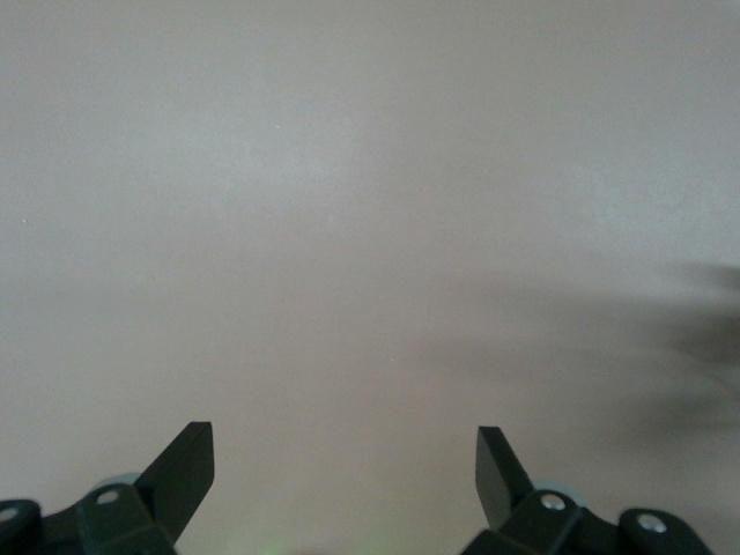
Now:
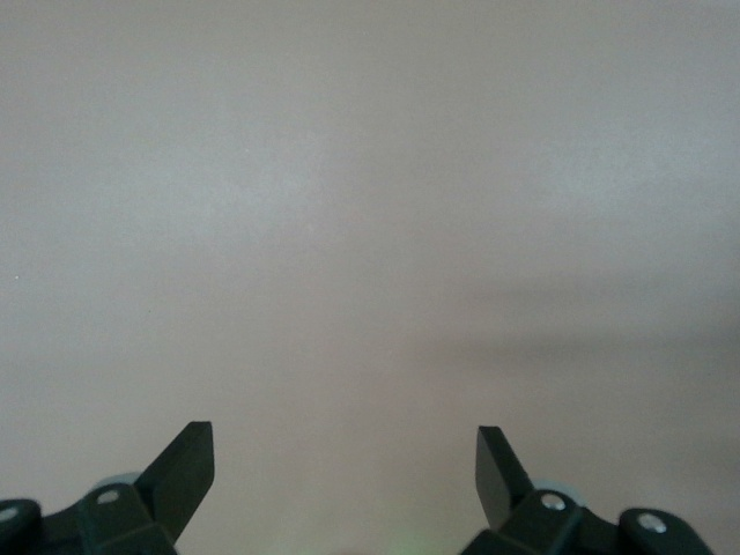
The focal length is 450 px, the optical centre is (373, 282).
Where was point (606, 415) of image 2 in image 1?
[605, 460]
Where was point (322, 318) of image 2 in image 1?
[328, 313]
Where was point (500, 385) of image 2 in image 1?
[500, 411]
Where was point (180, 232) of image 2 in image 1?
[196, 202]
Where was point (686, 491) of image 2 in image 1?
hidden
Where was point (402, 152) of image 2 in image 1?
[439, 153]
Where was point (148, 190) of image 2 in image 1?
[169, 152]
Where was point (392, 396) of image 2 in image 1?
[387, 403]
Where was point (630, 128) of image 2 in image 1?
[688, 165]
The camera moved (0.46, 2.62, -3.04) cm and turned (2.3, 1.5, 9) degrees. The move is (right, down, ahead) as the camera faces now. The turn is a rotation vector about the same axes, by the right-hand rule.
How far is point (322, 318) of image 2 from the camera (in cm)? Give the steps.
Same point in image 1: (328, 313)
Lens distortion: small
Corrected for the turn = (328, 313) rotated by (-2.3, -1.5, -9) degrees = (323, 339)
Disparity in y = 339 − 318 = 21 px
Pixels from centre = 339 − 282 = 57 px
Depth = (focal length × move down − pixels from centre × move ahead) / disparity = (450 × 2.62 − 57 × (-3.04)) / 21 = (1179 − (-173.28)) / 21 = 1352.28 / 21 = 64.4 cm
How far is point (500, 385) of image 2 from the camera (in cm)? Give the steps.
Same point in image 1: (500, 411)
Lens distortion: small
Corrected for the turn = (500, 411) rotated by (-2.3, -1.5, -9) degrees = (509, 409)
Disparity in y = 409 − 385 = 24 px
Pixels from centre = 409 − 282 = 127 px
Depth = (focal length × move down − pixels from centre × move ahead) / disparity = (450 × 2.62 − 127 × (-3.04)) / 24 = (1179 − (-386.08)) / 24 = 1565.08 / 24 = 65.2 cm
